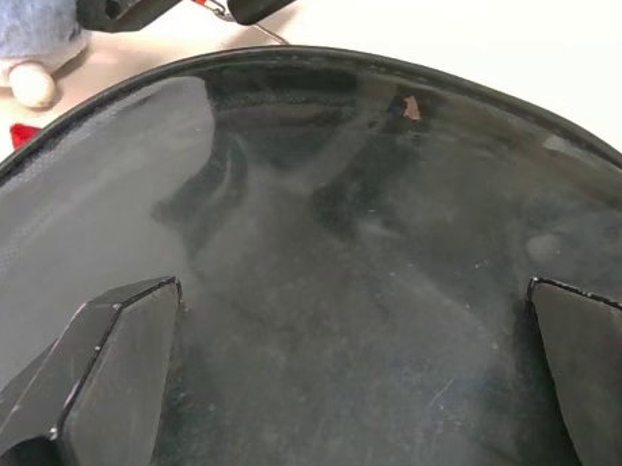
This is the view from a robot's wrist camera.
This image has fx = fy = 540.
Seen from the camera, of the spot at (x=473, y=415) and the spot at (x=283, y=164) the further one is the spot at (x=283, y=164).
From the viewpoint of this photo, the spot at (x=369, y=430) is 3.9 inches away.
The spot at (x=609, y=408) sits 3.0 inches from the camera.
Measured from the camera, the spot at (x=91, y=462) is 2.5 inches away.
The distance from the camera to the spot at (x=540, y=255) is 4.9 inches.
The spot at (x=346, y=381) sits 4.1 inches from the camera.
